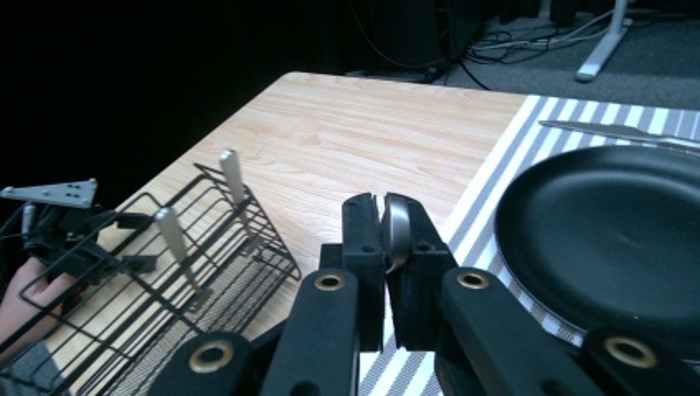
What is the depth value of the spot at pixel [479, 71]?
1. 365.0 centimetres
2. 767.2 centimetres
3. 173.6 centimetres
3
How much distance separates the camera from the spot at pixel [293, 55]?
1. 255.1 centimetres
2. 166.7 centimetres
2
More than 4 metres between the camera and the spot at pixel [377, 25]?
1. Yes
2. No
2
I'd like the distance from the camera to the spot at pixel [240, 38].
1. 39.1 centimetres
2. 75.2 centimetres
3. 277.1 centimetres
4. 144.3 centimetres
4
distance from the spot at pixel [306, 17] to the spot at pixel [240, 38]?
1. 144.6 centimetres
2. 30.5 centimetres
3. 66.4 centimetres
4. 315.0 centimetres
2
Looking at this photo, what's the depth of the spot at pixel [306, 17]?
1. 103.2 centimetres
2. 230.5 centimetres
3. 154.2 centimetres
3
